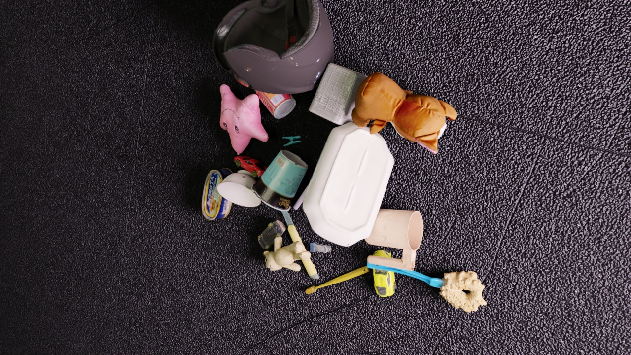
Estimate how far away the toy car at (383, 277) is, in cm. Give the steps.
Endpoints: (381, 249), (386, 297)
Physical size ≈ 10.7 cm
Size in pixels = √((386 − 381)² + (297 − 249)²) = 48 px
Focal length ≈ 450 px
Depth = focal length × physical size / size in pixels = 450 × 10.7 / 48 = 100.3 cm
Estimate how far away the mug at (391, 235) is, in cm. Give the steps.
Endpoints: (395, 209), (395, 267)
Physical size ≈ 12.3 cm
Size in pixels = 267 − 209 = 58 px
Depth = focal length × physical size / size in pixels = 450 × 12.3 / 58 = 95.4 cm
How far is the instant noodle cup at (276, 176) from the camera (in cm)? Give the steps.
Endpoints: (293, 153), (266, 205)
Physical size ≈ 14.2 cm
Size in pixels = √((293 − 266)² + (205 − 153)²) = 59 px
Depth = focal length × physical size / size in pixels = 450 × 14.2 / 59 = 108.3 cm
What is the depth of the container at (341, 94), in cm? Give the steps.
Endpoints: (349, 68), (327, 120)
Physical size ≈ 12.3 cm
Size in pixels = √((349 − 327)² + (120 − 68)²) = 56 px
Depth = focal length × physical size / size in pixels = 450 × 12.3 / 56 = 98.8 cm
